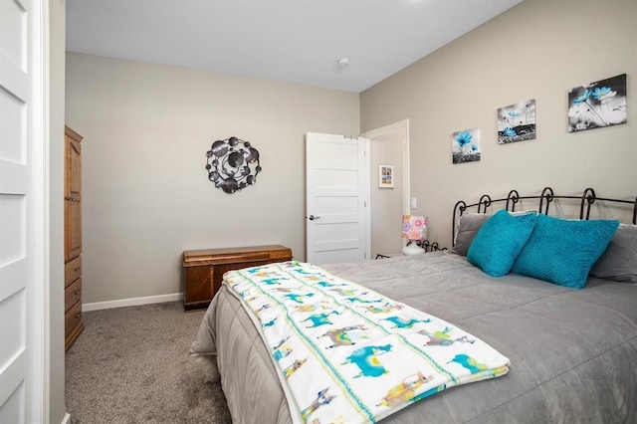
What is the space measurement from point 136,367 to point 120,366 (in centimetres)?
12

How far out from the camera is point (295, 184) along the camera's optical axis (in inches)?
166

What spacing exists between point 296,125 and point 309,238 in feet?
5.03

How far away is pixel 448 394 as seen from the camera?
0.76 m

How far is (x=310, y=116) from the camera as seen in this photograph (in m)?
4.29

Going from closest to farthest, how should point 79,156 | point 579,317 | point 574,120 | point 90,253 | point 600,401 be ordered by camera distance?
point 600,401 → point 579,317 → point 574,120 → point 79,156 → point 90,253

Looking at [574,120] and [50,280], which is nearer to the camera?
[50,280]

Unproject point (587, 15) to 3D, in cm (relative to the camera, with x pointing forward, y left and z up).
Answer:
(208, -181, 132)

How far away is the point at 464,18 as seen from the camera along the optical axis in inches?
105

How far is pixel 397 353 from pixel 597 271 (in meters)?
1.63

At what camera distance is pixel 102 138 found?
3.32 metres

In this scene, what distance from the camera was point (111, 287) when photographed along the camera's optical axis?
3379 mm

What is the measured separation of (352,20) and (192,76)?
2052 millimetres

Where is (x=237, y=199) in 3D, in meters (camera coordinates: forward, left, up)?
(3.89, 1.02, 0.16)

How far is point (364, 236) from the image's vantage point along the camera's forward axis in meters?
4.43

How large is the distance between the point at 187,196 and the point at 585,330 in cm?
363

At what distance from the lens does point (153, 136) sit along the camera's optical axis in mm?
3527

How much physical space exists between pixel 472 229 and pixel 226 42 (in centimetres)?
287

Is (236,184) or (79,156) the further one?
(236,184)

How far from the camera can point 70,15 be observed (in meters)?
2.62

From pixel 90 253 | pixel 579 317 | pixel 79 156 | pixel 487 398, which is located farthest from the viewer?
pixel 90 253

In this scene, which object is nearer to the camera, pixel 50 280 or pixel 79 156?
pixel 50 280

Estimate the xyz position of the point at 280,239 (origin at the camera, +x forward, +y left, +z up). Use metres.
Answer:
(4.14, 0.51, -0.37)
